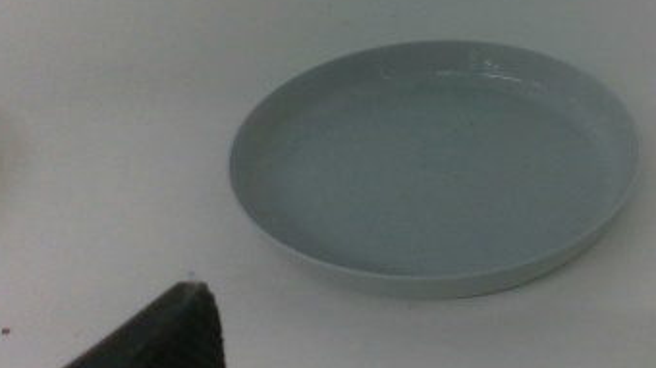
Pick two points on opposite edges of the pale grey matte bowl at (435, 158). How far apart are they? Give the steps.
Actual size ≈ 17.9 cm
Edge pixels: (230, 169), (635, 169)
Size in the image = 635 - 230 = 405 px
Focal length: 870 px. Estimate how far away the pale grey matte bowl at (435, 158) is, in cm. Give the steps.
Depth = focal length × actual size / size in the image = 870 × 17.9 / 405 = 38.5 cm
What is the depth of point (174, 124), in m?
0.451
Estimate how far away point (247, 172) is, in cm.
39.2
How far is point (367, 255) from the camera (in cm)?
35.5
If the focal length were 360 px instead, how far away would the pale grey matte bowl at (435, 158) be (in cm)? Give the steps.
Depth = focal length × actual size / size in the image = 360 × 17.9 / 405 = 15.9 cm
